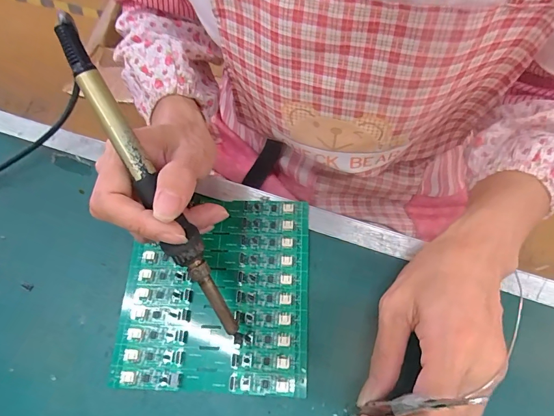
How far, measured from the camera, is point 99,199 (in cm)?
19.3

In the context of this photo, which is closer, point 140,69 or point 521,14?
point 521,14

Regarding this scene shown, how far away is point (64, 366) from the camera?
25.8cm

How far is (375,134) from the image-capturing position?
29.3 cm

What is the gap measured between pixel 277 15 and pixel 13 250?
0.27 meters

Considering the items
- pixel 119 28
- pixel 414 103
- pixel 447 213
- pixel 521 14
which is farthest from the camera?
pixel 447 213

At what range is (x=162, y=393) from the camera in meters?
0.25

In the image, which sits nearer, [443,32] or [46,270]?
[443,32]

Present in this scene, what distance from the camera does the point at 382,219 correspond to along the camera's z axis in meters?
0.43

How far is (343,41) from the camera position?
9.48 inches

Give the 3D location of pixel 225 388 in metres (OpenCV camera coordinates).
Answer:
(-0.034, 0.120, 0.246)

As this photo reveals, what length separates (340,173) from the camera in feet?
1.35

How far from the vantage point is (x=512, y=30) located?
22.6cm

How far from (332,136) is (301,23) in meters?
0.10

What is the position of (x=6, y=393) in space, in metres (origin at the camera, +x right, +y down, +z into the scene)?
(-0.186, 0.127, 0.254)

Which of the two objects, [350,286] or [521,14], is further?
[350,286]

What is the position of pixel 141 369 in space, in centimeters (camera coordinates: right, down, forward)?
(-9.3, 11.1, 25.3)

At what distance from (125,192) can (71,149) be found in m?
0.16

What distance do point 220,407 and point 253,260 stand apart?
0.328ft

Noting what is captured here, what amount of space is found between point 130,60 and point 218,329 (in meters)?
0.23

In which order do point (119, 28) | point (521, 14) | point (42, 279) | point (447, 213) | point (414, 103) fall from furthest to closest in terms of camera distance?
point (447, 213)
point (119, 28)
point (42, 279)
point (414, 103)
point (521, 14)

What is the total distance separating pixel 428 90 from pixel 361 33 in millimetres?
60

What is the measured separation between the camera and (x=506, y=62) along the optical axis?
256mm
